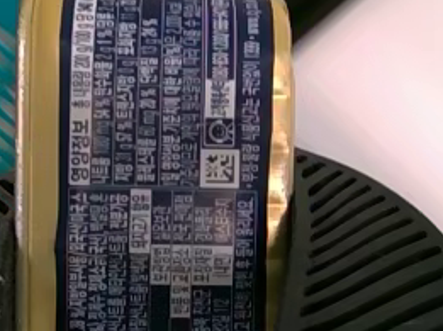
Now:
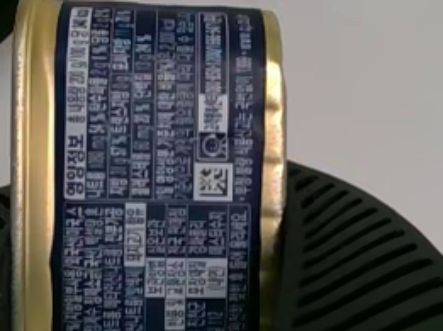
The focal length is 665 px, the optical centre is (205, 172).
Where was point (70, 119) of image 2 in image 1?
moved
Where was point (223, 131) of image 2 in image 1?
moved
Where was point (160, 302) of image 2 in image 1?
moved
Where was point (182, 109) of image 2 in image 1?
moved
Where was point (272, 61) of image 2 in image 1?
moved
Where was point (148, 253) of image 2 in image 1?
moved
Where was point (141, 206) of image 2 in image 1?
moved
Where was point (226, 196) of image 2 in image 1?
moved
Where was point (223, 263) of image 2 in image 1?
moved
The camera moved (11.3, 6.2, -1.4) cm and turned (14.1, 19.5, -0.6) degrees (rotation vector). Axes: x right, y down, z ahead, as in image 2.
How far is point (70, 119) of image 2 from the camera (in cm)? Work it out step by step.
In image 1: it moved, so can't triangulate
Depth by eye: about 10.8 cm
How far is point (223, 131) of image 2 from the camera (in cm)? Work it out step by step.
In image 1: it moved, so can't triangulate
Depth by eye: about 11.1 cm
